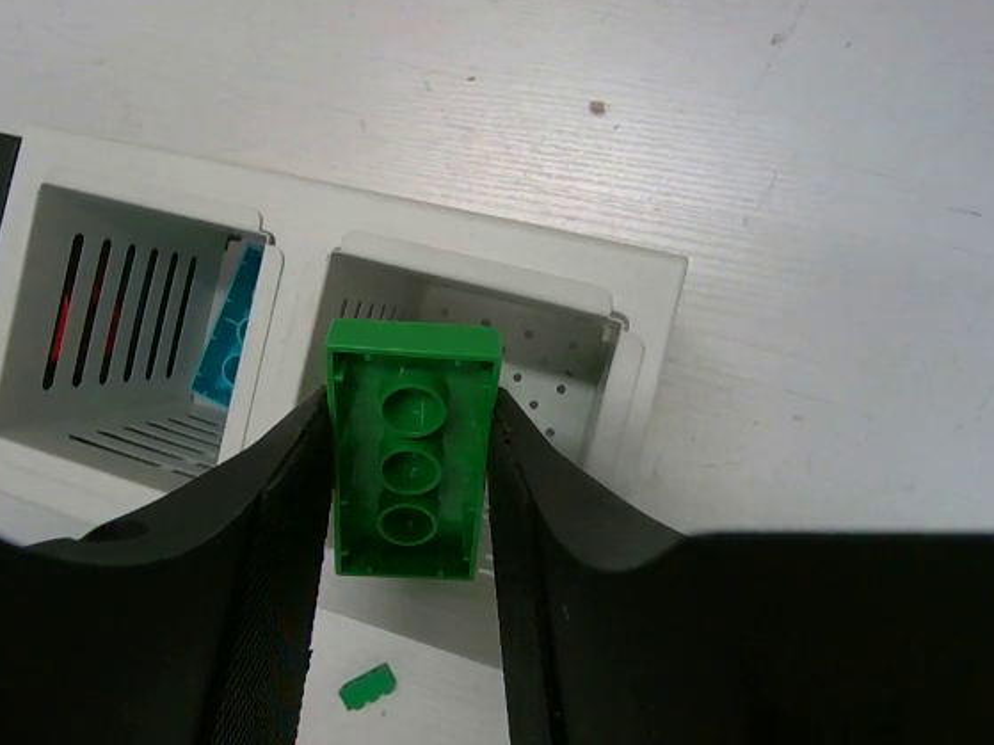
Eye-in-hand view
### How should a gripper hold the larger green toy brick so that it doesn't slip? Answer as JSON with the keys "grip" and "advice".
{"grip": "pinch two opposite sides", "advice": "Keep the jaws parallel to the flat side walls and press firmly and evenly."}

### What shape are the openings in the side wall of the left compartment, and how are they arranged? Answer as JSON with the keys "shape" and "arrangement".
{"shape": "long narrow slots with rounded ends", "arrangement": "side by side in a row"}

### Where's the small green brick at pixel column 368, row 687 relative to the claw, left or right?
Left.

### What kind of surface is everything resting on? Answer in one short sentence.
Everything rests on a pale, whitish surface with a faint wood-like grain.

